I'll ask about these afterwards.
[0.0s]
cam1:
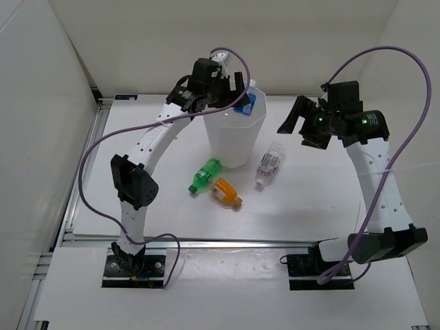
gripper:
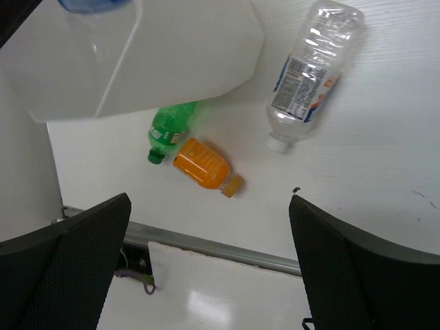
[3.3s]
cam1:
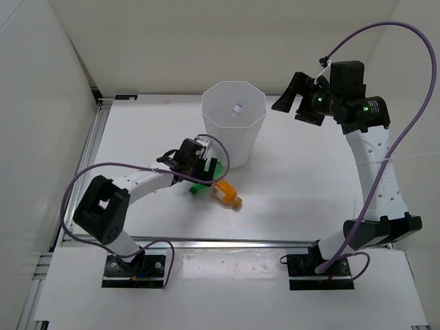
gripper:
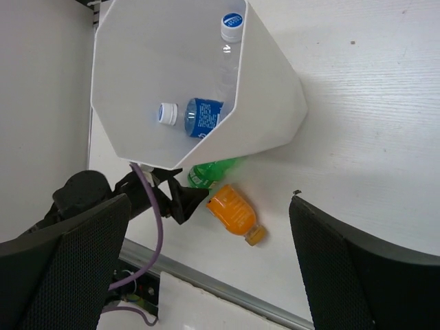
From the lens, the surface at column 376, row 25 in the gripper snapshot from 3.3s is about 0.41 m away.
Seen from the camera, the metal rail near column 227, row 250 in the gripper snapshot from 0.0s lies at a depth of 0.54 m.
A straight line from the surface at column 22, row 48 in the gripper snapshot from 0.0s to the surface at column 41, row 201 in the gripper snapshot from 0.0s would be 0.70 m long.
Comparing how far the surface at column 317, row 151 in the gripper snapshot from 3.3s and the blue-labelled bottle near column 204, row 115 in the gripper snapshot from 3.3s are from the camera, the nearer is the blue-labelled bottle near column 204, row 115 in the gripper snapshot from 3.3s.
